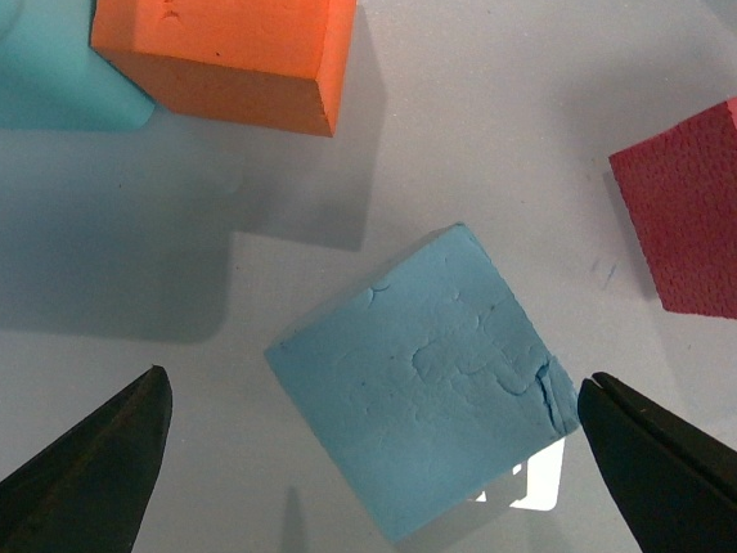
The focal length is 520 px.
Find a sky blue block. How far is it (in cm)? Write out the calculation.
Location: (423, 378)
Endpoints: (327, 448), (525, 316)
Span in the image = sqrt((525 - 327)**2 + (448 - 316)**2) = 238 px
Physical span ~ 5.9 cm
Depth = focal length * physical span / span in the image = 520 * 5.9 / 238 = 12.9 cm
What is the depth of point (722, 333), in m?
0.181
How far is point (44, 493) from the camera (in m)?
0.067
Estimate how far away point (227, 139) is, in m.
0.192
